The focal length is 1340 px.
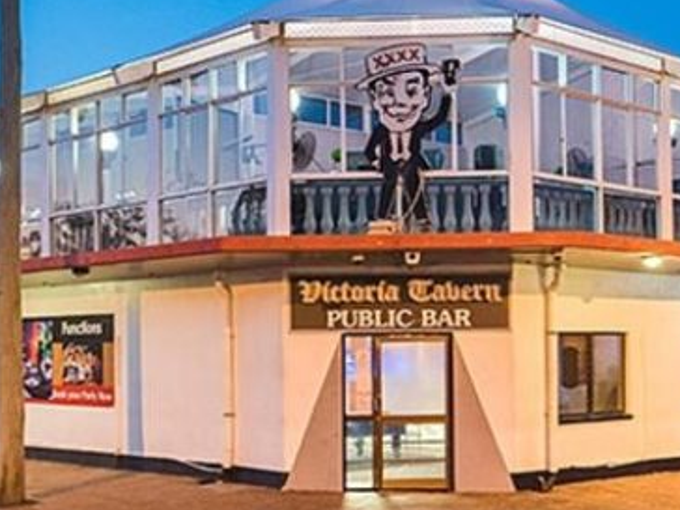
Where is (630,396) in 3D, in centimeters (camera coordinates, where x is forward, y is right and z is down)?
(1954, 418, 203)

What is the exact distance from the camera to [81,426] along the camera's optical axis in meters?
21.6

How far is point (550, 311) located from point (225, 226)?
467 cm

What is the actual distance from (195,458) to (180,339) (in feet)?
5.69

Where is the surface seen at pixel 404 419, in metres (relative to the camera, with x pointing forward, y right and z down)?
(17.90, 0.85, 2.17)

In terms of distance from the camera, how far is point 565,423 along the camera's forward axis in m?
18.4

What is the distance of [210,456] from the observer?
19.0 meters

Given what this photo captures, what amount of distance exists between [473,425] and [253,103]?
5.40m

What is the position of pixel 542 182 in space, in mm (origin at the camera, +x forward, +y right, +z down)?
(18144, 2731, -986)

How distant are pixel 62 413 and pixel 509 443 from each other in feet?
26.1

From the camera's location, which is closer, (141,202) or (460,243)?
(460,243)

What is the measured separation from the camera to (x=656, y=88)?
20646 millimetres

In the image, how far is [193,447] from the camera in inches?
762

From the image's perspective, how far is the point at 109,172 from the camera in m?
21.7

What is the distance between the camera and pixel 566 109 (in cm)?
1921

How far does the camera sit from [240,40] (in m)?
18.4

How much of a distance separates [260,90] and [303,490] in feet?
18.0

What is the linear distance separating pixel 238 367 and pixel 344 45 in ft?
15.2

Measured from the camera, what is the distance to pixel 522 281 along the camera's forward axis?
58.7ft

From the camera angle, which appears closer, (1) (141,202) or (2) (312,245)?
(2) (312,245)
